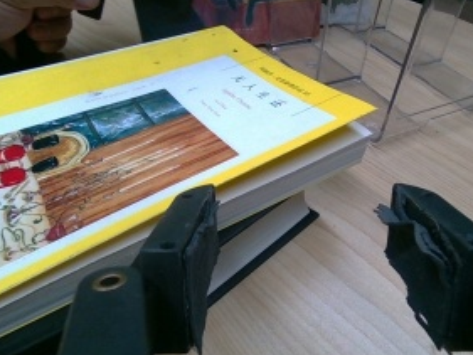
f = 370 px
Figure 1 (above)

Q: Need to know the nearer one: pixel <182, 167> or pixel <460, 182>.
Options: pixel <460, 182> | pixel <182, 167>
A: pixel <182, 167>
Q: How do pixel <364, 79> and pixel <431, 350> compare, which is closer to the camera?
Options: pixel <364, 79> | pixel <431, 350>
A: pixel <431, 350>
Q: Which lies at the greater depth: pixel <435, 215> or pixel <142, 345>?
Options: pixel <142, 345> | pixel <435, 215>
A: pixel <435, 215>
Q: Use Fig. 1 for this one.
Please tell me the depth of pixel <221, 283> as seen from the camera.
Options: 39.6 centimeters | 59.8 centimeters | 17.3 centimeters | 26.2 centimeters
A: 17.3 centimeters
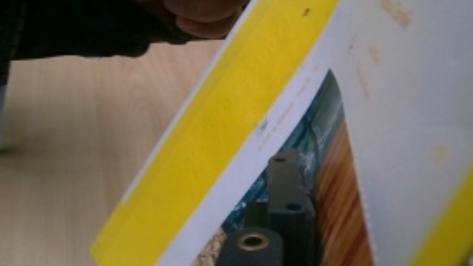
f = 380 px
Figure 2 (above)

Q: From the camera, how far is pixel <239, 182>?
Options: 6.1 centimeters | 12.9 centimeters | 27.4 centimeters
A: 12.9 centimeters
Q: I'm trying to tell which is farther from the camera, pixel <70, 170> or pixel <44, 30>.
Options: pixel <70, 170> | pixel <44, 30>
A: pixel <70, 170>
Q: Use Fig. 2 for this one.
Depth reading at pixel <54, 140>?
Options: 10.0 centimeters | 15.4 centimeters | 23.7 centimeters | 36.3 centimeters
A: 36.3 centimeters
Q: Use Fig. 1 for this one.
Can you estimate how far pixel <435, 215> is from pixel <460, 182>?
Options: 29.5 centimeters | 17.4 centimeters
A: 17.4 centimeters
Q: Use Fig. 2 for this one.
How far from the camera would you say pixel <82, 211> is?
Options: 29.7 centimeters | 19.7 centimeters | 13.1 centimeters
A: 29.7 centimeters
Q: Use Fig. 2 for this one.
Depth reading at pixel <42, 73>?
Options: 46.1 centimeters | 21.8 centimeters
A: 46.1 centimeters
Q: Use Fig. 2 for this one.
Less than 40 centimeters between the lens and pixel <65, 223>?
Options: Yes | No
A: Yes
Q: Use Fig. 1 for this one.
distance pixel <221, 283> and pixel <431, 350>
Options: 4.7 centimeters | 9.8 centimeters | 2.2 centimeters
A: 9.8 centimeters
